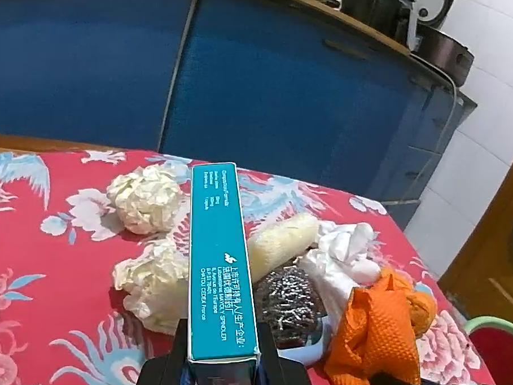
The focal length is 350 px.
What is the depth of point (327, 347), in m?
0.216
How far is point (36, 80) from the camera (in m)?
0.419
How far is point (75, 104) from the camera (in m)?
0.481
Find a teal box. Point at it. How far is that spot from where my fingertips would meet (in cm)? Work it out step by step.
Where the fingertips would meet: at (227, 331), depth ≈ 13.1 cm
Teal box: at (221, 306), depth ≈ 9.7 cm
Forward = object depth - fingertip depth = 9.7 - 13.1 = -3.4 cm
Right of the fingertips ≈ -0.2 cm
Down from the fingertips ≈ -1.6 cm
Distance = √(forward² + right² + down²) = √((-3.4)² + (-0.2)² + (-1.6)²) = 3.8 cm
